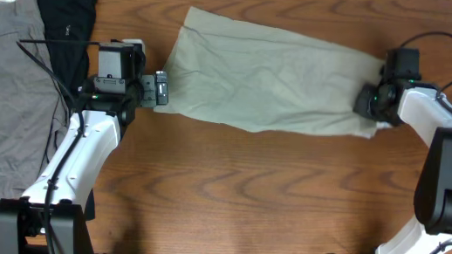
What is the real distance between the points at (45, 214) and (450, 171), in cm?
47.8
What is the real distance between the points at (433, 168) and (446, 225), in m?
0.07
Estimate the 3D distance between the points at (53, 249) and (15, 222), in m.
0.05
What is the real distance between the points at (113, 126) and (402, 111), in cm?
46.8
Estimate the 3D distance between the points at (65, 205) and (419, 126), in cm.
51.1
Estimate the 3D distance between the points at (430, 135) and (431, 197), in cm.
11.0
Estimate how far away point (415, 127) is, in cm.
62.1
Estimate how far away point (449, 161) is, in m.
0.48
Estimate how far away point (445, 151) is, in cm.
48.2
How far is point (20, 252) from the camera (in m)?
0.45
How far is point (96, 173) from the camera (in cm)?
53.7
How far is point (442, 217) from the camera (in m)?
0.48
